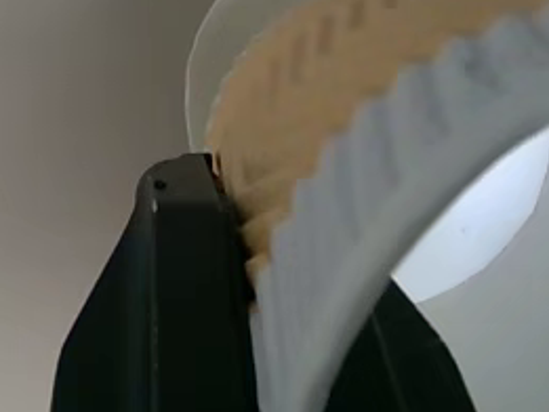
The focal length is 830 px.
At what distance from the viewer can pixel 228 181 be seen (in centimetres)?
8.6

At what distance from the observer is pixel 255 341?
68mm

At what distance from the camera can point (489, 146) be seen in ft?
0.247

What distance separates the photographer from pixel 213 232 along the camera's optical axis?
0.241 ft

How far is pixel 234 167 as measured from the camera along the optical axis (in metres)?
0.086

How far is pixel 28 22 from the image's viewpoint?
0.298 m

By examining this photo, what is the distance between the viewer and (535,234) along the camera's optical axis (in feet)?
0.513

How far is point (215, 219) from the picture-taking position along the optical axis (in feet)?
0.245

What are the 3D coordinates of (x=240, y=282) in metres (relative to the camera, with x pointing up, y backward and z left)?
(-0.006, -0.072, 0.003)

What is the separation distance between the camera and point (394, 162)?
75mm
